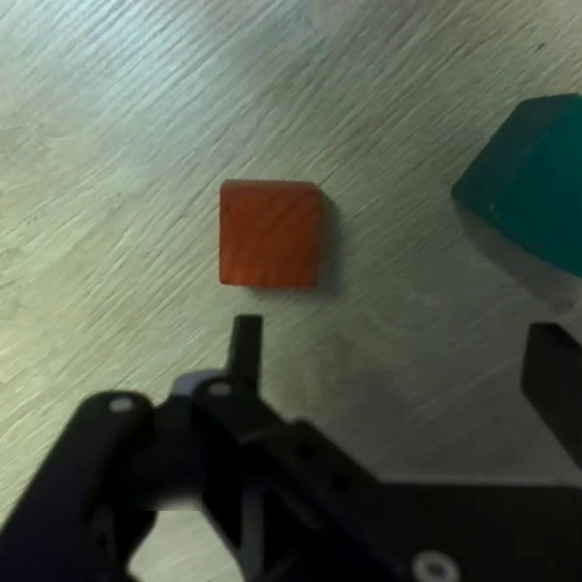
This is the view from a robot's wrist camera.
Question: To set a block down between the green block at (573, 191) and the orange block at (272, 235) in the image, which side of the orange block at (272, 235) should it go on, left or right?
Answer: right

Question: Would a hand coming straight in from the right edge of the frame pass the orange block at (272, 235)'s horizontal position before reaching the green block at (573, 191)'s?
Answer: no

